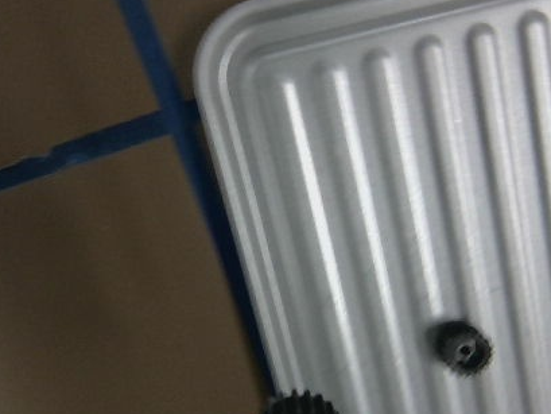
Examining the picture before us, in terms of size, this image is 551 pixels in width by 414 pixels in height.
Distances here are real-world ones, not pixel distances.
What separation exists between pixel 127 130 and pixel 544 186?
6.46 inches

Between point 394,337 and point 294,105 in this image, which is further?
point 394,337

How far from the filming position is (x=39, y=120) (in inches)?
9.37

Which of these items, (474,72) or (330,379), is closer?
(474,72)

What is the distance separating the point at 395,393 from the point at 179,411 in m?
0.09

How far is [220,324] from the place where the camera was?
25.7cm

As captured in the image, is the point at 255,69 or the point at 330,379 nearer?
the point at 255,69

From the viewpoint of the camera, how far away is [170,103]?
239mm

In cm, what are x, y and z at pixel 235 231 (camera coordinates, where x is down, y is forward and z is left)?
(1.0, 24.8, 1.6)

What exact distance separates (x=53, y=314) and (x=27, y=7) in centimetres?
12.0

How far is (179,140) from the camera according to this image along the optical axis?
242mm

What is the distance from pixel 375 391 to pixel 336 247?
6.6cm

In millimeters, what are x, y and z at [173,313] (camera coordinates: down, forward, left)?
(44, 255, 42)

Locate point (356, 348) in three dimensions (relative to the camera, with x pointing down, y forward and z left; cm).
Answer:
(5.9, 26.0, -3.4)

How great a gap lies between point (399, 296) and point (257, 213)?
0.221 ft

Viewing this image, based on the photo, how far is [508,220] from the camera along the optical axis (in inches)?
9.94

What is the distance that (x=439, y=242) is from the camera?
0.829 feet

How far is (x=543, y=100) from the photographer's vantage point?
9.61 inches

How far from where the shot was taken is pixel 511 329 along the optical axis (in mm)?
261

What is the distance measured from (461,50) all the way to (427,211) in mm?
61

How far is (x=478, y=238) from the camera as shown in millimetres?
253
